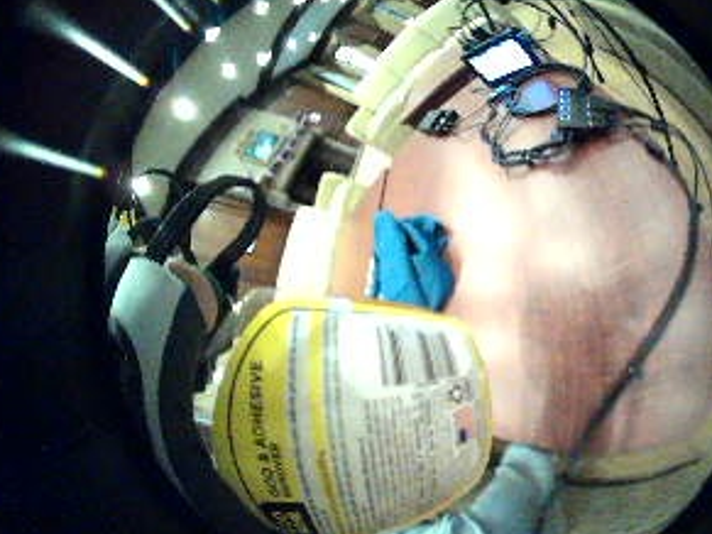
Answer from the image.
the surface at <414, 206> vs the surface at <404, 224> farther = The surface at <414, 206>
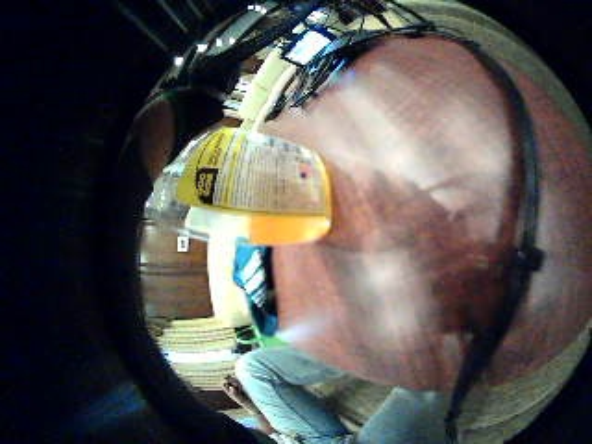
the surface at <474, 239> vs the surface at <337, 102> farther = The surface at <337, 102>
